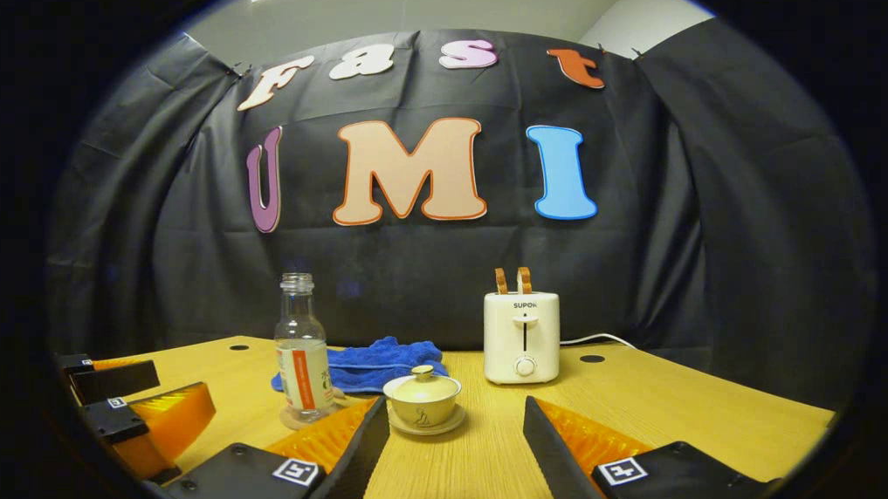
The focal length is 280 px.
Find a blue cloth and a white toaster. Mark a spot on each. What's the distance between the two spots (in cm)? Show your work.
Blue cloth: at (362, 366), depth: about 42.4 cm
White toaster: at (521, 314), depth: about 42.7 cm
Gap across the image: about 27.9 cm
Depth gap = 42.7 - 42.4 = 0.3 cm
Distance = sqrt(gap across the image^2 + depth gap^2) = sqrt(27.9^2 + 0.3^2) = 27.9 cm
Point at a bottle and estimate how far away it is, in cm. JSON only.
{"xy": [300, 336], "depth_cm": 26.9}
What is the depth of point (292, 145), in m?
0.610
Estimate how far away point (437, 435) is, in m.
0.275
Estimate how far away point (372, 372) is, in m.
0.420
